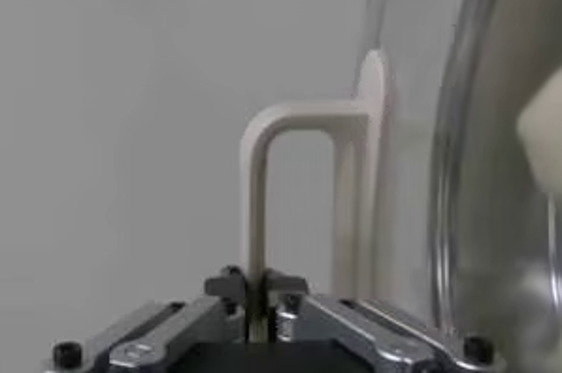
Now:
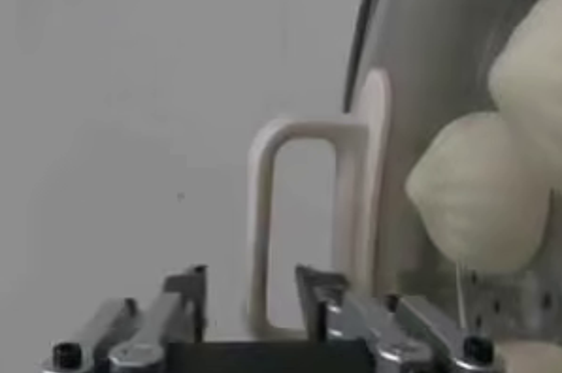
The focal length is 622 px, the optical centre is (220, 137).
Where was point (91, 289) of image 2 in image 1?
[154, 237]
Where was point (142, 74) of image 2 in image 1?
[225, 27]
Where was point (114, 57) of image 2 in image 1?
[199, 9]
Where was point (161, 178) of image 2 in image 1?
[234, 131]
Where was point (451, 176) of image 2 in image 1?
out of view
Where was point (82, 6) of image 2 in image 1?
out of view
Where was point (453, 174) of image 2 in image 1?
out of view
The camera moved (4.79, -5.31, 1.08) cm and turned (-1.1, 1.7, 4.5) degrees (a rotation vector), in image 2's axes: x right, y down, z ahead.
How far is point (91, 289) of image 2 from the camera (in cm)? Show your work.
Match in image 1: (154, 237)
Lens distortion: small
Corrected for the turn = (154, 237) rotated by (1.1, -1.7, -4.5) degrees = (143, 231)
Parallax in y = 231 − 289 = -58 px
Pixels from centre = 231 − 137 = 94 px
Depth = (focal length × move down − pixels from centre × move ahead) ÷ parallax = (622 × (-5.31) − 94 × 1.08) ÷ (-58) = (-3302.82 − 101.52) ÷ (-58) = -3404.34 ÷ (-58) = 58.7 cm
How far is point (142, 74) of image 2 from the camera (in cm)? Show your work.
Match in image 1: (225, 27)
Lens distortion: small
Corrected for the turn = (225, 27) rotated by (1.1, -1.7, -4.5) degrees = (197, 15)
Parallax in y = 15 − 74 = -59 px
Pixels from centre = 15 − 137 = -122 px
Depth = (focal length × move down − pixels from centre × move ahead) ÷ parallax = (622 × (-5.31) − (-122) × 1.08) ÷ (-59) = (-3302.82 − (-131.76)) ÷ (-59) = -3171.06 ÷ (-59) = 53.7 cm
